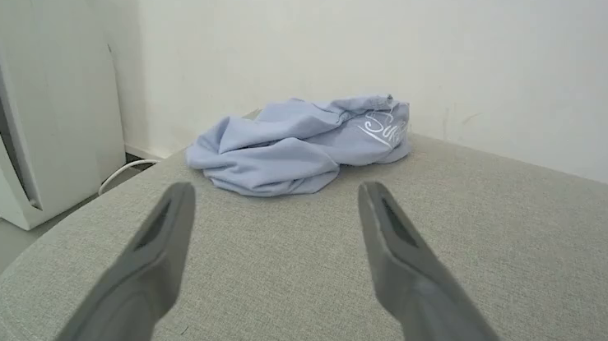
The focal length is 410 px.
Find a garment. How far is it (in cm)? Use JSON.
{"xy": [272, 154], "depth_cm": 38.6}
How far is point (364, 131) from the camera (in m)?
0.432
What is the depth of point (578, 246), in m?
0.343
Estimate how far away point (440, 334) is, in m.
0.063
